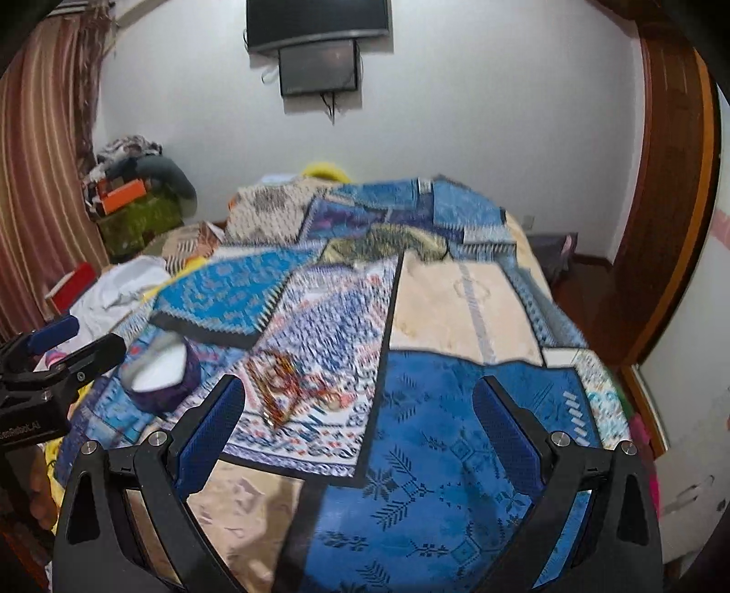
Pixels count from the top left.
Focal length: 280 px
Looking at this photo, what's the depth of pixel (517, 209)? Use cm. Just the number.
144.4
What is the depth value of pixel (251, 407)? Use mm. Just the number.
207
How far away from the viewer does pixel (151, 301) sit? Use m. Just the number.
0.385
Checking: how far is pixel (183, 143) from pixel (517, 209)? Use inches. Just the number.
83.5
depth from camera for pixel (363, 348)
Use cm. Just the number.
25.7
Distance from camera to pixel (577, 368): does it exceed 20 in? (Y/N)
N
